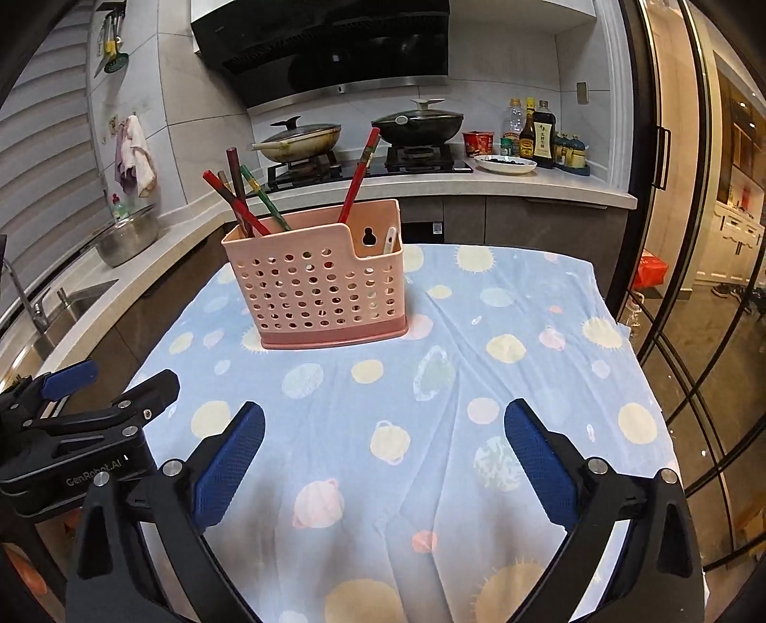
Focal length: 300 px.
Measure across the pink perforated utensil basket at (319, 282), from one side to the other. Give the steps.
Actual span ≈ 15.8 cm
Opposite edges: (308, 210), (326, 346)
Span in the image = √((326 - 308)² + (346 - 210)²) = 137 px
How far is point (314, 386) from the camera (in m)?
0.297
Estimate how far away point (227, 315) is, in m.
0.416
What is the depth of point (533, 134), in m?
0.841
